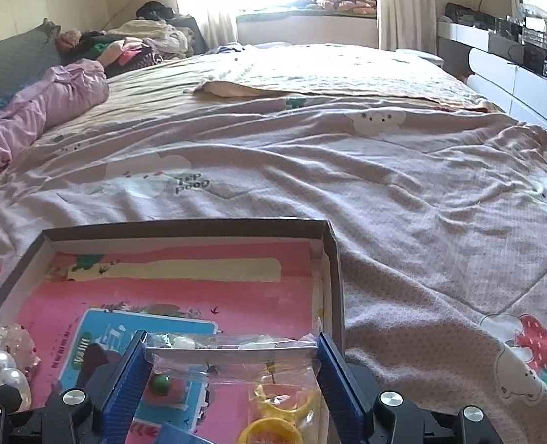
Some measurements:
front-most of the spot at pixel (x=303, y=89), the spot at pixel (x=28, y=45): The spot at pixel (x=303, y=89).
the spot at pixel (x=105, y=91) distance from viewpoint: 95.5 cm.
range the spot at pixel (x=28, y=45) to the spot at pixel (x=303, y=89): 190.6 cm.
range offset the spot at pixel (x=259, y=5) behind the spot at pixel (x=383, y=315): 201.4 cm.
est. distance the spot at pixel (x=105, y=91) to the spot at pixel (x=361, y=326): 118.0 cm.
range the spot at pixel (x=207, y=221) to the spot at pixel (x=383, y=315): 15.6 cm.
